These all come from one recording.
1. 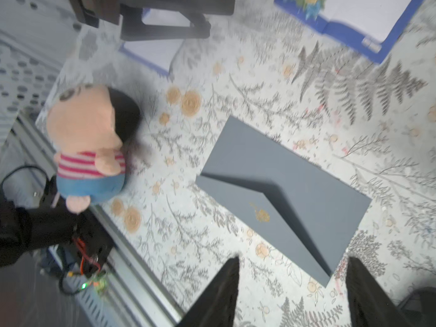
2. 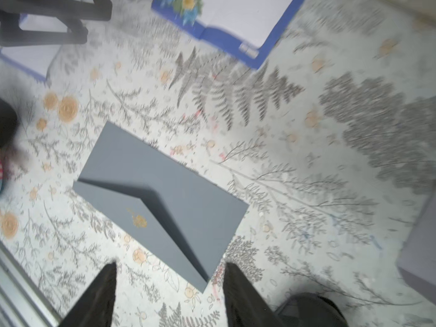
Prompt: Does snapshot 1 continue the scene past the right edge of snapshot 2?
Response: No.

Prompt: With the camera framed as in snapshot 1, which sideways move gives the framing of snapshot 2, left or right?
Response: Right.

